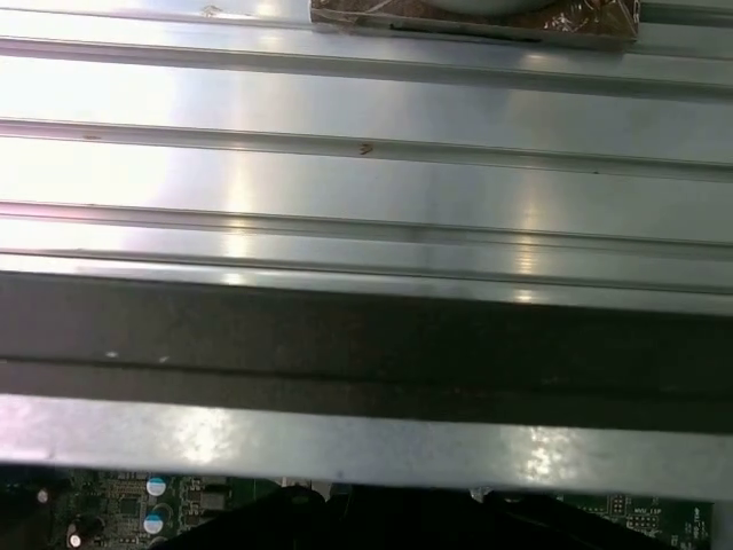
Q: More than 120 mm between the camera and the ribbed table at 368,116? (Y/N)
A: Y
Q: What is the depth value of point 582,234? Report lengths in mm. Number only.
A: 227
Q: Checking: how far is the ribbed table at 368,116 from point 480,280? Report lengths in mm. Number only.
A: 99
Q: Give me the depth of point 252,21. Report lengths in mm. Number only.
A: 225
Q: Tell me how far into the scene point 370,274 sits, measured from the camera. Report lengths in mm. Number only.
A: 229
